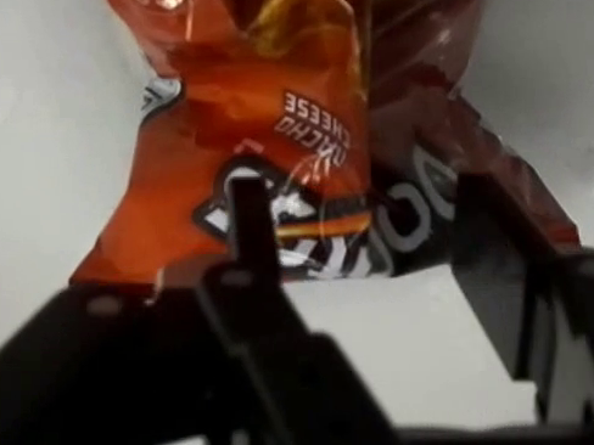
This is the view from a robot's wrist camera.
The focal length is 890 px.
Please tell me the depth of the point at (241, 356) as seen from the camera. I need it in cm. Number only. 10.3
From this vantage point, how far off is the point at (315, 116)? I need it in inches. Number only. 6.5
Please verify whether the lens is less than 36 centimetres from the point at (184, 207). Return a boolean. True
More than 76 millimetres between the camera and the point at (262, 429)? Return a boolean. True
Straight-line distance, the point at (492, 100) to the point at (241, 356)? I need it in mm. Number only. 177
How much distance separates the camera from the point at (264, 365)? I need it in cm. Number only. 10.2
